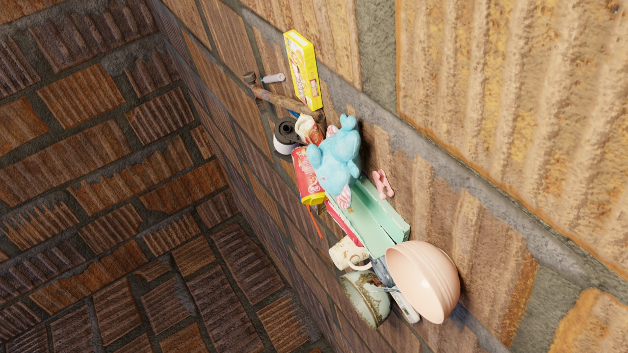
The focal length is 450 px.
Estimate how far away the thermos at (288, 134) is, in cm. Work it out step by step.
Edge pixels: (288, 116), (288, 155)
True size across the line of sight: about 9.4 cm
Size in pixels = 155 - 116 = 39 px
Distance = focal length * true size / size in pixels = 450 * 9.4 / 39 = 108.5 cm
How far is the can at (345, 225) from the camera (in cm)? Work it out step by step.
Edge pixels: (325, 201), (361, 247)
True size across the line of sight: about 13.0 cm
Size in pixels = sqrt((361 - 325)^2 + (247 - 201)^2) = 58 px
Distance = focal length * true size / size in pixels = 450 * 13.0 / 58 = 100.9 cm
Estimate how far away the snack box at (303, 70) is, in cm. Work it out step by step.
Edge pixels: (296, 30), (311, 110)
True size across the line of sight: about 16.2 cm
Size in pixels = sqrt((311 - 296)^2 + (110 - 30)^2) = 81 px
Distance = focal length * true size / size in pixels = 450 * 16.2 / 81 = 90.0 cm
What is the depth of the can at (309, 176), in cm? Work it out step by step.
Edge pixels: (297, 147), (316, 204)
True size across the line of sight: about 13.4 cm
Size in pixels = sqrt((316 - 297)^2 + (204 - 147)^2) = 60 px
Distance = focal length * true size / size in pixels = 450 * 13.4 / 60 = 100.5 cm
